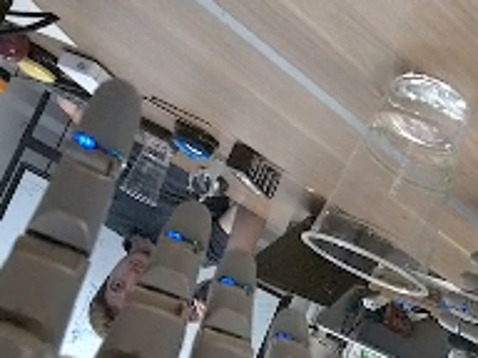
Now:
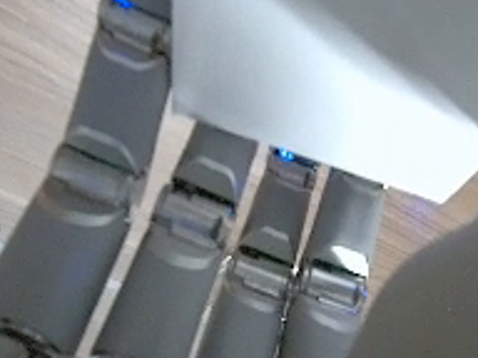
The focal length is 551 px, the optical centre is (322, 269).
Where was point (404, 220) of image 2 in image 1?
out of view
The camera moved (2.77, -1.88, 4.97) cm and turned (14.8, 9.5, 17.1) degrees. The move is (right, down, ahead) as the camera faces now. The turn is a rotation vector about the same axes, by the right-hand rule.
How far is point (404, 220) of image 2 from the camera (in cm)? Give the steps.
In image 1: out of view, so can't triangulate
Depth ≈ 28.7 cm
